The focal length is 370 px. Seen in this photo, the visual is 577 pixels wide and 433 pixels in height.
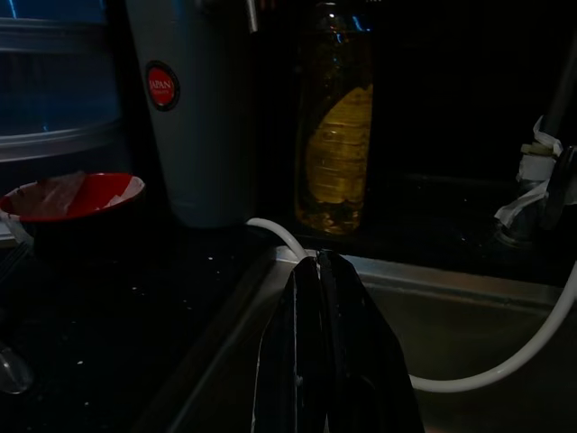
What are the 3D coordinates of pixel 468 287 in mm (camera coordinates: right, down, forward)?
(180, 82, 372)

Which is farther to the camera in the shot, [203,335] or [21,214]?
[21,214]

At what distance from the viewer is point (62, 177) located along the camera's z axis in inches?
15.84

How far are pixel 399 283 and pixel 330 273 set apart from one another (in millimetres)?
319

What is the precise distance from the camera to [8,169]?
39.0 cm

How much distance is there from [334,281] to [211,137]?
0.33 metres

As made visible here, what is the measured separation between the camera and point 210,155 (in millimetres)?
392

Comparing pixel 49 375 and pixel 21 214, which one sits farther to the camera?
pixel 21 214

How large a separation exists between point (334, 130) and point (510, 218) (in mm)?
197

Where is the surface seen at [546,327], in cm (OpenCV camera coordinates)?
(23.7, 11.2, 34.0)

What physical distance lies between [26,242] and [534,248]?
491 mm

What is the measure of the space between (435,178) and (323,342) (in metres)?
0.41

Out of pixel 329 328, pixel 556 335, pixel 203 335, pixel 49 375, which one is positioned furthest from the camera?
pixel 556 335

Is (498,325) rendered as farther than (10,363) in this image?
Yes

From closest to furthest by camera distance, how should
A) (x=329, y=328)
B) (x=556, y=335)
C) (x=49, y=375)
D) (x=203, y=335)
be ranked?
(x=329, y=328), (x=49, y=375), (x=203, y=335), (x=556, y=335)

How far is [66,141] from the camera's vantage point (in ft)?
1.28

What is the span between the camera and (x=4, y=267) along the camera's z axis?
0.34 m

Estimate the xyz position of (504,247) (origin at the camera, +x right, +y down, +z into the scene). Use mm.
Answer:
(229, 44, 394)

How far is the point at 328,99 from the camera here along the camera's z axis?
39.9 cm

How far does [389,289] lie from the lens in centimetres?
38.7

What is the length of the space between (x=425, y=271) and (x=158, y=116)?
325mm

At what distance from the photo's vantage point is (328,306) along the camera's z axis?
3.11 inches

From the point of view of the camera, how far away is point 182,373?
10.26 inches
